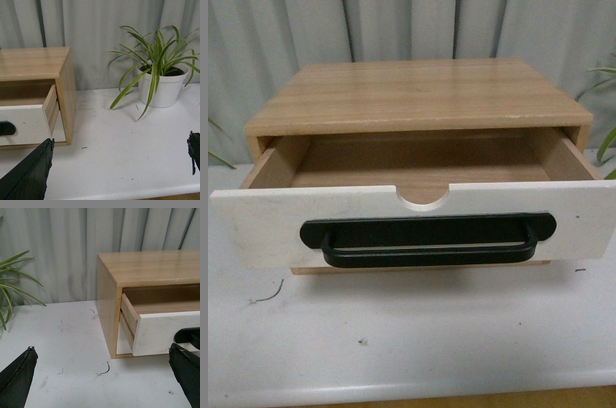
need to line the fingers up with the handle at pixel (195, 337), which way, left or right? Right.
Along the gripper's pointing direction, how far is the fingertip plane from the handle at pixel (195, 337) (mm)? 115 millimeters.
